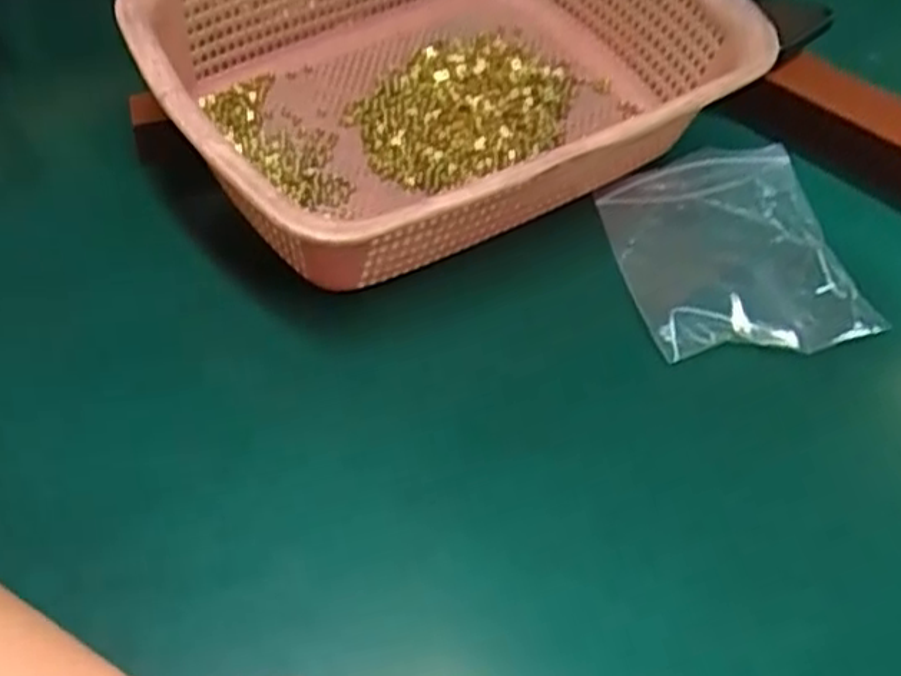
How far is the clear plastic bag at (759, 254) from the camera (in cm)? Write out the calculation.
Edge pixels: (710, 148), (789, 351)
True span ≈ 10.6 cm
Span in pixels = √((789 - 710)² + (351 - 148)²) = 218 px
Focal length ≈ 880 px
Distance = focal length · true span / span in pixels = 880 · 10.6 / 218 = 42.8 cm
